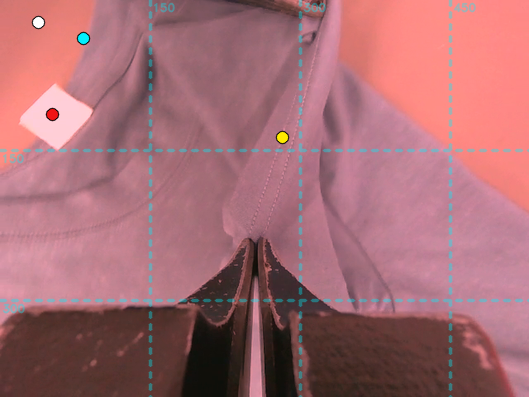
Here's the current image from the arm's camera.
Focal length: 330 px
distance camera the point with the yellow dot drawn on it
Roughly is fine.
about 181 mm
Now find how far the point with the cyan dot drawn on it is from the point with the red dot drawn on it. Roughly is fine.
about 55 mm
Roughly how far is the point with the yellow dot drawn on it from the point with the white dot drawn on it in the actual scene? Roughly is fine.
about 167 mm
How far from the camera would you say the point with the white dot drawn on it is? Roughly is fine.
about 197 mm
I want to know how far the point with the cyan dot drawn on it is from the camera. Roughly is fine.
about 198 mm
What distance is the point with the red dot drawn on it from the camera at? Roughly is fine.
about 181 mm
